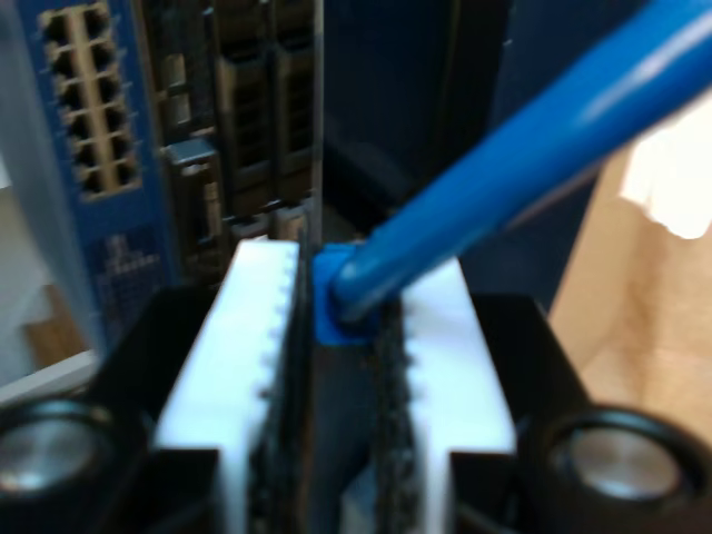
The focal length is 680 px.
1. What is the depth value of pixel (594,23)?
a) 76 millimetres b) 167 millimetres c) 367 millimetres
c) 367 millimetres
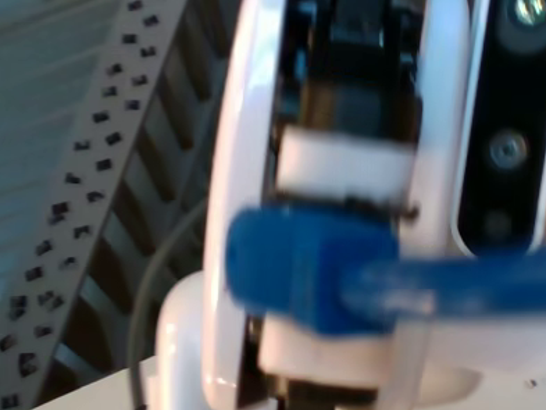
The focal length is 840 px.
2. What is the depth value of pixel (46,43)?
a) 3300 millimetres b) 6223 millimetres c) 11733 millimetres d) 22123 millimetres
a) 3300 millimetres
